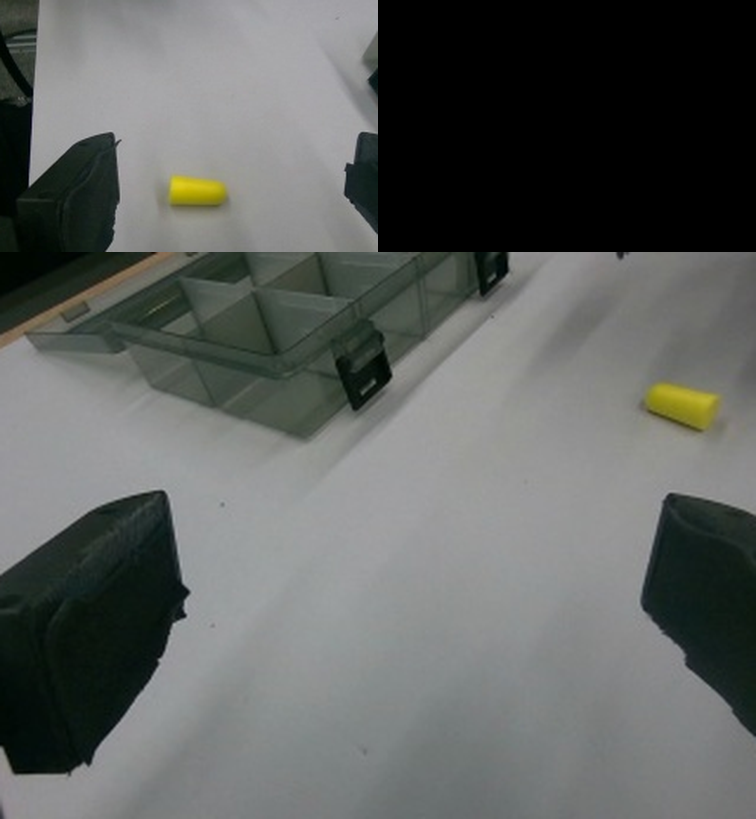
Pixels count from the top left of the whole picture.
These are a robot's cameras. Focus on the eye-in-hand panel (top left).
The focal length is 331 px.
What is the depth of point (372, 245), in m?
0.14
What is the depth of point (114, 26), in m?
0.21
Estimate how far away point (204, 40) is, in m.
0.21
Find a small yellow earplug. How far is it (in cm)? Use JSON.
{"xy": [199, 193], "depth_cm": 13.8}
